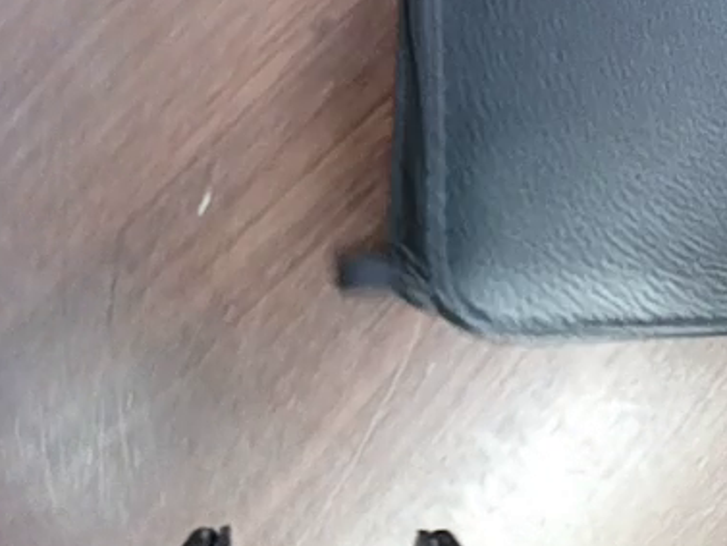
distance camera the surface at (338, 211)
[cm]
Roughly 16.2 centimeters from the viewpoint.
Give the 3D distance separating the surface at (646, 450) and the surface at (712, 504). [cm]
They're about 3.4 centimeters apart.
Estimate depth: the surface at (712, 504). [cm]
17.3 centimeters from the camera.
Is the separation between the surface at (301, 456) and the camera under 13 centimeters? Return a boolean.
False
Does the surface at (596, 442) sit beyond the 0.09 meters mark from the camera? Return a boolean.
True
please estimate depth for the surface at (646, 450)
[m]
Maybe 0.170 meters.
